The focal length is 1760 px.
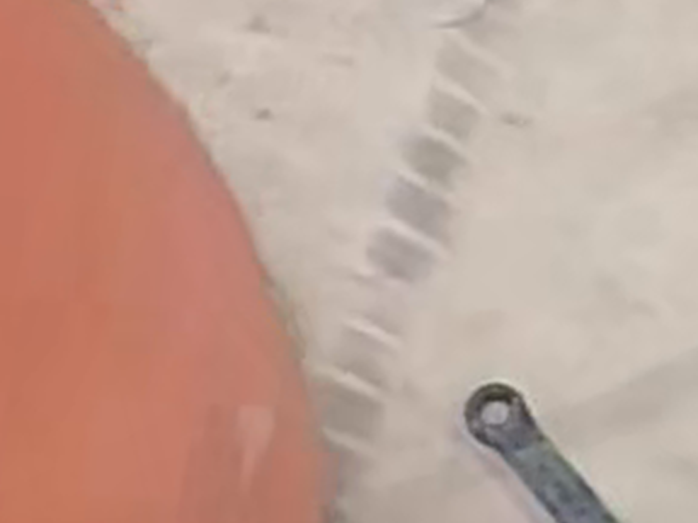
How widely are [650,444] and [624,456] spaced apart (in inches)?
0.45

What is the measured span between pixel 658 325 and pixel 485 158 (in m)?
0.102

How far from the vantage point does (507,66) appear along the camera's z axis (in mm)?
727

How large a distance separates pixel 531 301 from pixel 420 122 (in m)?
0.094

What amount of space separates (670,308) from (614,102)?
0.095 m

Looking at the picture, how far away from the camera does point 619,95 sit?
72.3 centimetres

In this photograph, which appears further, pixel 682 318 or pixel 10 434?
pixel 682 318

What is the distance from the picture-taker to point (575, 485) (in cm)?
65.5

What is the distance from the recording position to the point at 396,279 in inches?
27.61

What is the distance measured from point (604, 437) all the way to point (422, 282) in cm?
9.5

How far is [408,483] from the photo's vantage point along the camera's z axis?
2.201 feet

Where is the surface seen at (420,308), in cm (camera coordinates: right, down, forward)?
(2.8, 1.9, 69.4)

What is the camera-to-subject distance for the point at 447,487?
0.668m

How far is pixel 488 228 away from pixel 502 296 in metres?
0.030

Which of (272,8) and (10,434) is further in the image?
(272,8)

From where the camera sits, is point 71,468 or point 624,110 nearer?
point 71,468

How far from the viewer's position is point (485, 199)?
0.712m

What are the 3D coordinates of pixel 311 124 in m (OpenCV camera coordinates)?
(-0.015, -0.056, 0.725)

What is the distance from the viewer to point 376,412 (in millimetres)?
681

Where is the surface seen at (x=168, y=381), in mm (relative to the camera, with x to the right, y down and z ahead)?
(-19, 12, 184)

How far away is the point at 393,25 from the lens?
2.437 ft
